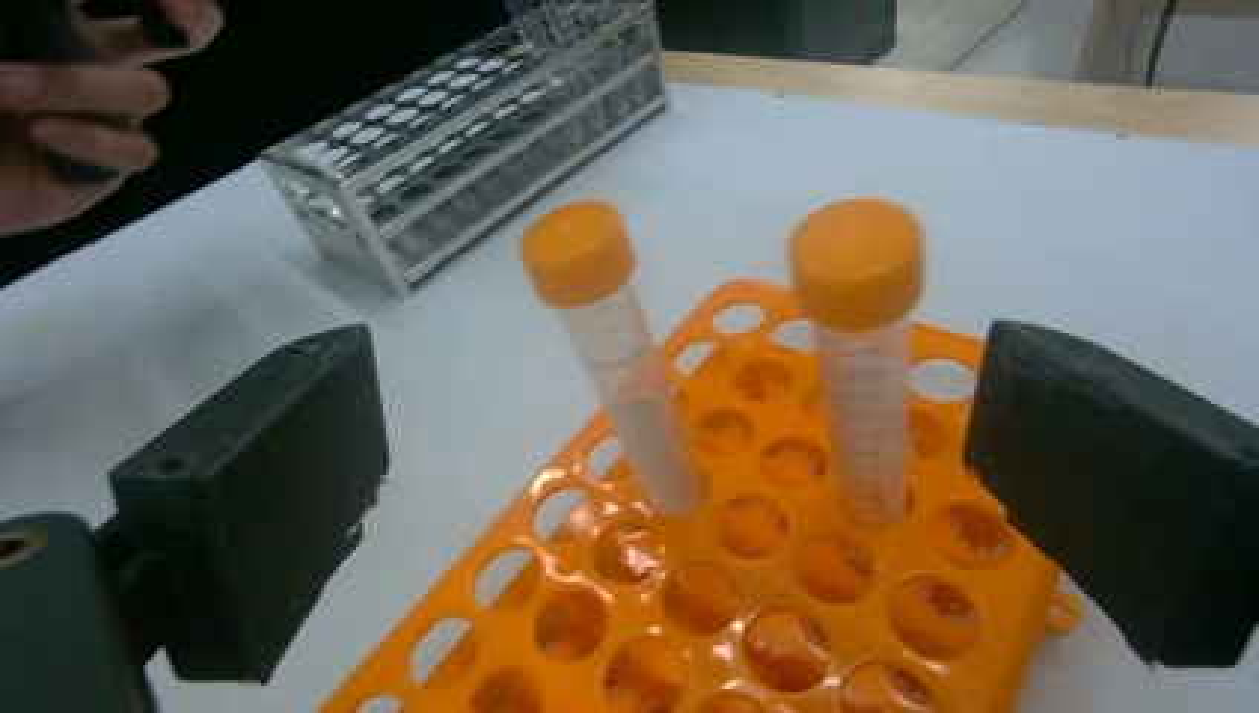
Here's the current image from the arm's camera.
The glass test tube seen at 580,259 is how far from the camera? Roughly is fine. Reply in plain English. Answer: About 5 in.
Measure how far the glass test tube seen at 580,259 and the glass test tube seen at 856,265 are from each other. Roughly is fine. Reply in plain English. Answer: About 2 in apart.
